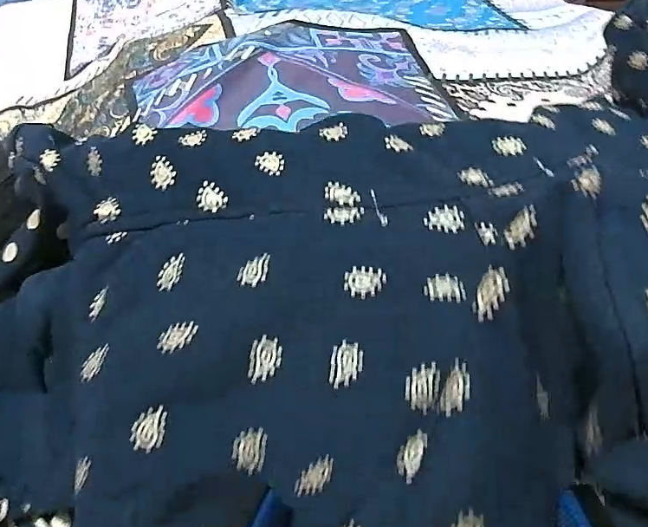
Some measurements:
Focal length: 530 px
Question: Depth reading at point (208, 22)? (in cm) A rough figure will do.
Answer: 35 centimeters

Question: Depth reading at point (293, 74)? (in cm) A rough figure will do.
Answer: 29 centimeters

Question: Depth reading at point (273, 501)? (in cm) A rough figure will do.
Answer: 10 centimeters

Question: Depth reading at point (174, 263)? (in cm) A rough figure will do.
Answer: 16 centimeters

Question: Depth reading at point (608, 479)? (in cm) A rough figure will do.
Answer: 10 centimeters

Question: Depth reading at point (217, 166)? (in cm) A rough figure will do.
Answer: 19 centimeters

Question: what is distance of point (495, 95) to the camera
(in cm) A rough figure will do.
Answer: 31 centimeters

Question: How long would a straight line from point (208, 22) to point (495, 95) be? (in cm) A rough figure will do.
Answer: 20 centimeters

